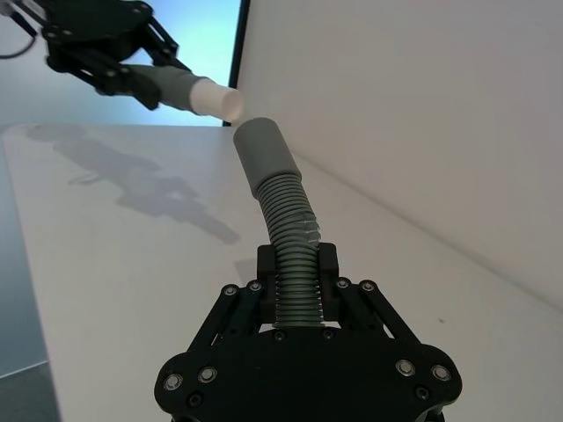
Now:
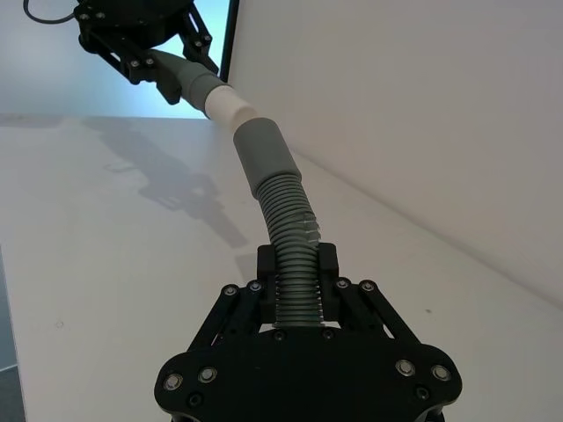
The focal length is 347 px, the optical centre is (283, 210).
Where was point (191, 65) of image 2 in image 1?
moved
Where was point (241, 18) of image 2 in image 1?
[249, 27]
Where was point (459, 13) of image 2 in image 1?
[468, 26]
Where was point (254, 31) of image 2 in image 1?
[263, 39]
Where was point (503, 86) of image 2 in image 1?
[512, 98]
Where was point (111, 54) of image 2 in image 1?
moved
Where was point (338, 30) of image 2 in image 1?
[347, 40]
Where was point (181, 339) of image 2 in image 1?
hidden
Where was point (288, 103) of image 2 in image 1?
[297, 110]
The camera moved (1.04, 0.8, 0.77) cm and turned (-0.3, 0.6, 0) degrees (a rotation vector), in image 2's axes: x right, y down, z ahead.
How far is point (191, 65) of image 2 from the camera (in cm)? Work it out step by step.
Match in image 1: it moved, so can't triangulate
Depth ≈ 22.4 cm
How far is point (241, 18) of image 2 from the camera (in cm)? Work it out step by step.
Match in image 1: (249, 27)
Lens distortion: small
Corrected for the turn = (249, 27) rotated by (0.3, -0.6, 0) degrees = (245, 24)
Disparity in y = 24 − 18 = 6 px, too small to triangulate
Depth ≈ 74.4 cm
